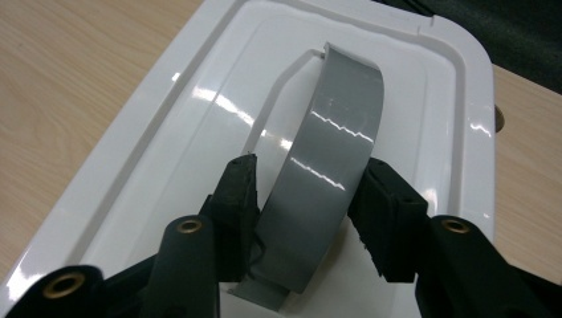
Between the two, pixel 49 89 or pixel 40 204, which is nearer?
pixel 40 204

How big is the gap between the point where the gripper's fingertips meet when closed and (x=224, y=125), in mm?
99

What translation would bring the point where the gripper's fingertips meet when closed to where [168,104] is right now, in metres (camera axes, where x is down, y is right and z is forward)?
(-0.045, -0.086, 0.088)

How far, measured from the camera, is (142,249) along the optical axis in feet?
0.53

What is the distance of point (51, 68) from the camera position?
30.1cm

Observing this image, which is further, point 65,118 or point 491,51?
point 491,51

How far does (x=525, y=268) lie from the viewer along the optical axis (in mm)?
247

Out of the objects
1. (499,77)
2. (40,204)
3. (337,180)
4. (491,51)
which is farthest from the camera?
(491,51)

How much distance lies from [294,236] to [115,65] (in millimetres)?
308

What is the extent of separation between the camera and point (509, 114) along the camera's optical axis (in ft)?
1.04

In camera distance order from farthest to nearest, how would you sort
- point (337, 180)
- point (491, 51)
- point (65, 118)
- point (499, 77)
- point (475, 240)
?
1. point (491, 51)
2. point (499, 77)
3. point (65, 118)
4. point (337, 180)
5. point (475, 240)

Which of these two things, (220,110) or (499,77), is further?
(499,77)

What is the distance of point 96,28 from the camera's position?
32.7cm

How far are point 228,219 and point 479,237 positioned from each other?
0.06 m

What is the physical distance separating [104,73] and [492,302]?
14.03 inches

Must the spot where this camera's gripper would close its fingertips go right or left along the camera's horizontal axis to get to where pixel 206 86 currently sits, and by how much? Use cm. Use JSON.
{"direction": "left", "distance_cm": 6.3}

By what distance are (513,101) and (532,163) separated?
0.08 meters

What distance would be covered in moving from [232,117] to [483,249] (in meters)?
0.16

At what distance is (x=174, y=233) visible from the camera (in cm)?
6.7

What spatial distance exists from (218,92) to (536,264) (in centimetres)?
30.4

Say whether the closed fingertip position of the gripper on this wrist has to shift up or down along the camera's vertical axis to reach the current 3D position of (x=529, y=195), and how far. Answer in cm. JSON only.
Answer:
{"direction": "down", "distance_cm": 2.9}

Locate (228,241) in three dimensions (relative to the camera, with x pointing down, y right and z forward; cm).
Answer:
(2.2, -1.3, 7.5)

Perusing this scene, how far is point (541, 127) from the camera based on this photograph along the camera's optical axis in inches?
12.29

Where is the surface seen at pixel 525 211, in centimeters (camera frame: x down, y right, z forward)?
(5.0, 23.1, 26.9)

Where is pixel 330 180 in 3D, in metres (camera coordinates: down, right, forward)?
(0.007, 0.016, 0.095)

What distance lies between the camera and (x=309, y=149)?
0.10 metres

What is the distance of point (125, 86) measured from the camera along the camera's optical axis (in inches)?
11.69
